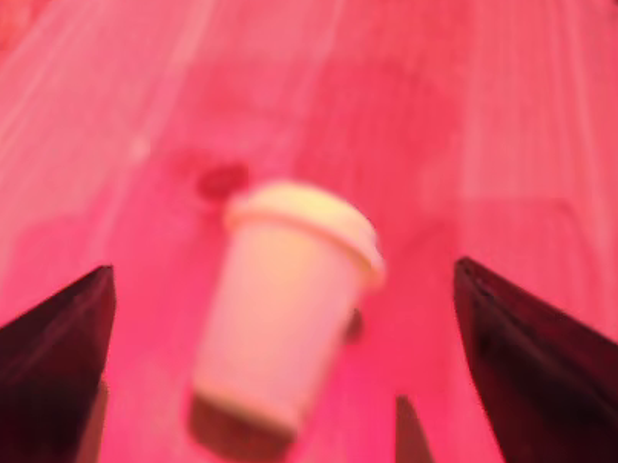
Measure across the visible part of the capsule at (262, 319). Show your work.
Physical span ≈ 3.0 cm
Opposite edges: (209, 309), (347, 337)
Span in the image = √((347 - 209)² + (337 - 309)²) = 141 px
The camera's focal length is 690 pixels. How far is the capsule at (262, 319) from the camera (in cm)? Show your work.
Distance from the camera = focal length · physical span / span in the image = 690 · 3.0 / 141 = 14.7 cm
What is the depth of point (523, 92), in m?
0.219
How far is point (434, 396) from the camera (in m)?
0.156
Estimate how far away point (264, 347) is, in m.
0.134
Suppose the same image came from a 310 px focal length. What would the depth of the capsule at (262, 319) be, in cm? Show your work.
Distance from the camera = focal length · physical span / span in the image = 310 · 3.0 / 141 = 6.6 cm
